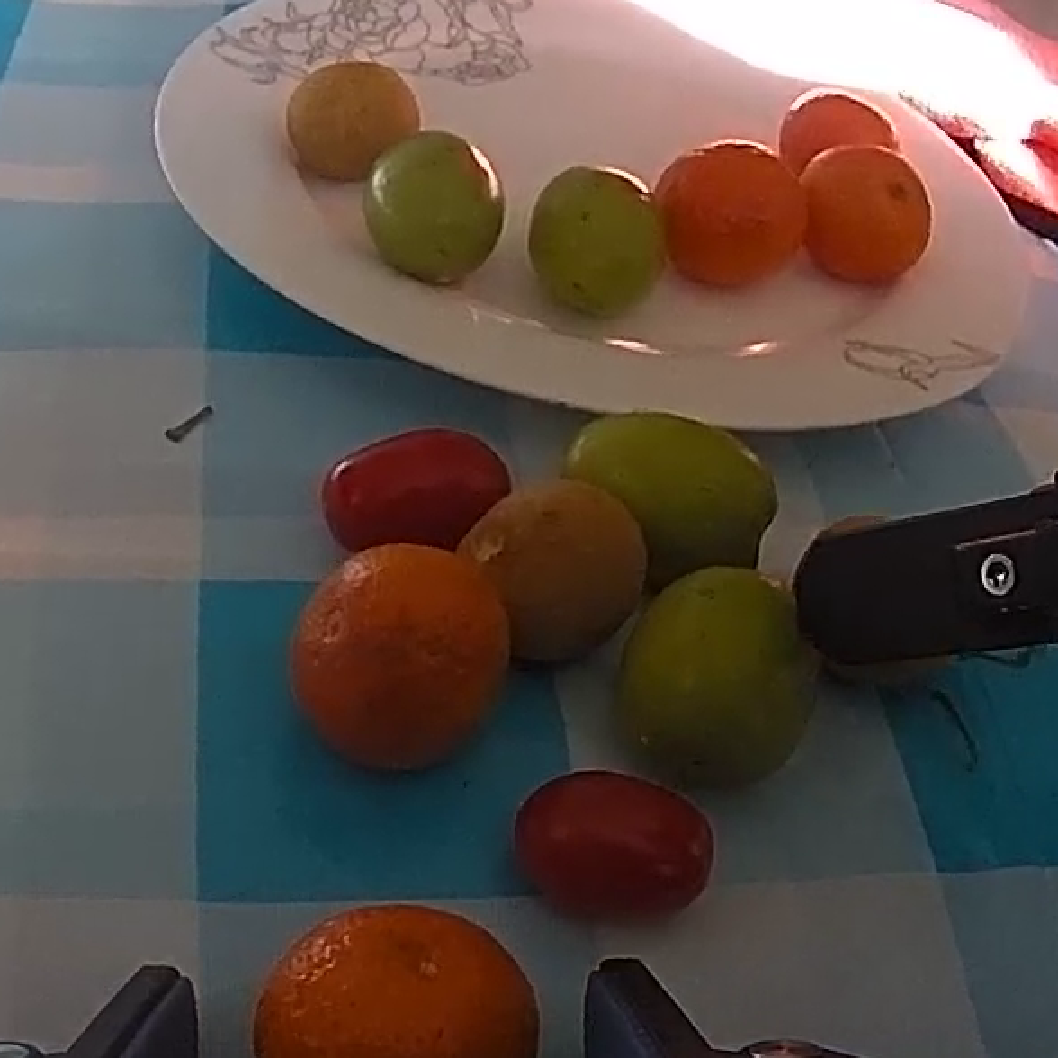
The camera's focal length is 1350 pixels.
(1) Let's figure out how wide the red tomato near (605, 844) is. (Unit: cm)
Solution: approx. 2.8 centimetres
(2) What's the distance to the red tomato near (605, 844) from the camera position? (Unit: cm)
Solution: approx. 18.2 centimetres
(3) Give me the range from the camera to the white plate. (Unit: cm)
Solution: approx. 33.6 centimetres
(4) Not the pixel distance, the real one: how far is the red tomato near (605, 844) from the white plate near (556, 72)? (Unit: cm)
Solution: approx. 24.1 centimetres
